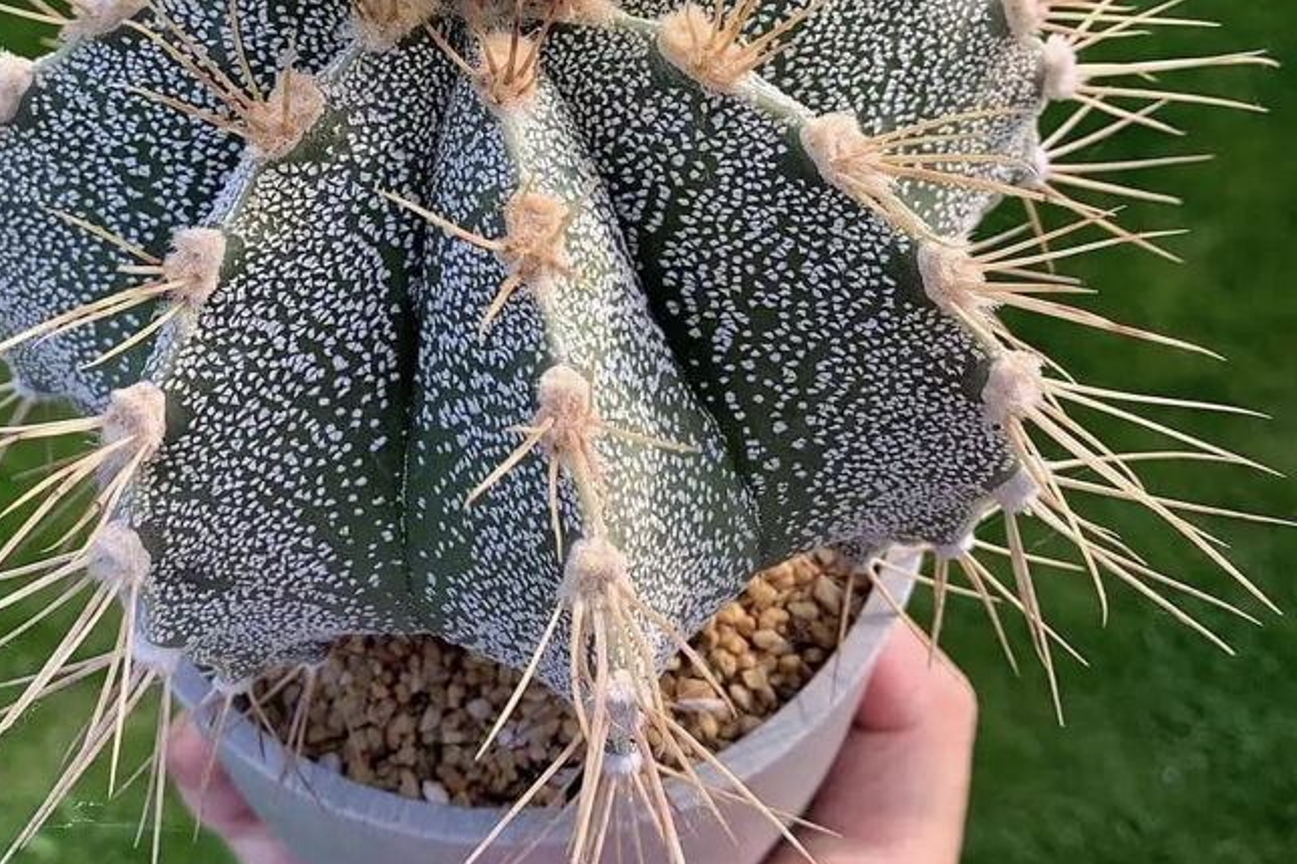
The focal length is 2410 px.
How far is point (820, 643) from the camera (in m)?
0.379
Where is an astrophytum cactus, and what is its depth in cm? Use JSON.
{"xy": [504, 115], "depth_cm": 30.4}
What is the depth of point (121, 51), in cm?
32.1
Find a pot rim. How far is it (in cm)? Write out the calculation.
Position in the image: (542, 826)
Edges: (228, 760), (856, 687)
Size in pixels = √((856 - 228)² + (760 - 687)²) = 632 px
True size ≈ 9.5 cm
Depth = focal length · true size / size in pixels = 2410 · 9.5 / 632 = 36.2 cm
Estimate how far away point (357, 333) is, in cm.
31.1
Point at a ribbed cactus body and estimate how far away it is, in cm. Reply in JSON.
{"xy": [442, 286], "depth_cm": 30.8}
